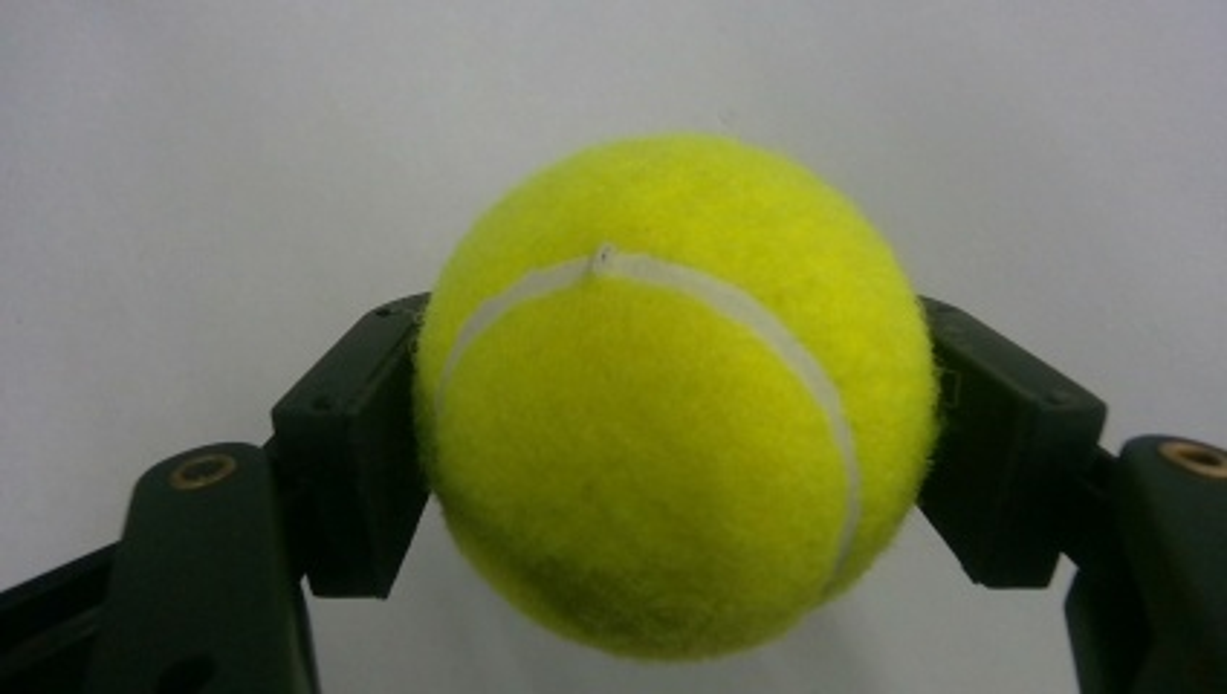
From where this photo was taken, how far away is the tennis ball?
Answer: Roughly 6.3 centimeters from the viewpoint.
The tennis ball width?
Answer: About 6.3 centimeters.
